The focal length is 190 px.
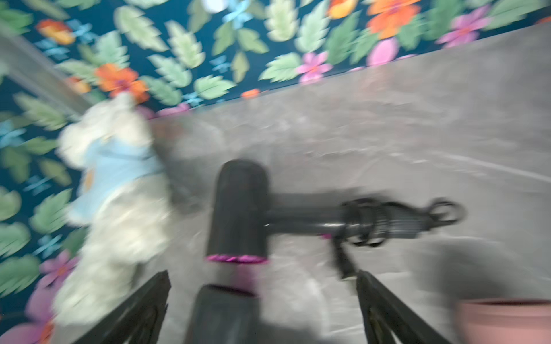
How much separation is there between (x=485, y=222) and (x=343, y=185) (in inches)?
6.02

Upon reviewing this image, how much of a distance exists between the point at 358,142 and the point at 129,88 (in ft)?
1.427

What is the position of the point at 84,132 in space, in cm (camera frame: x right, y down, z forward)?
(-26.7, -5.7, 28.3)

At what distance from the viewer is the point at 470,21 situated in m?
0.309

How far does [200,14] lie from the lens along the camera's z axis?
28.8 centimetres

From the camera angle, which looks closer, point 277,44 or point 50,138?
point 277,44

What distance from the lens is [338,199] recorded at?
0.858 ft

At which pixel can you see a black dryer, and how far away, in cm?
(223, 313), 18.1 cm

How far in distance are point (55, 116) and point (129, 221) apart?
0.379 m

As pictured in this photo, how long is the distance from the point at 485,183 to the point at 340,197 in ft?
0.549

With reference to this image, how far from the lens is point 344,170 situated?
0.278 m

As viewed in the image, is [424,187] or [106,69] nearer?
[424,187]

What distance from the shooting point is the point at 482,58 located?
1.008 feet

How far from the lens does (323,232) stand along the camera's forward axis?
219mm

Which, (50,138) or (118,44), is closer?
(118,44)

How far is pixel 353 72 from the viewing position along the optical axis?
358mm

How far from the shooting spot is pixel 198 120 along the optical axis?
39.7 centimetres

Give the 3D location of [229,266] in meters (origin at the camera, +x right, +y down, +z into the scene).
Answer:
(-0.049, 0.117, 0.257)
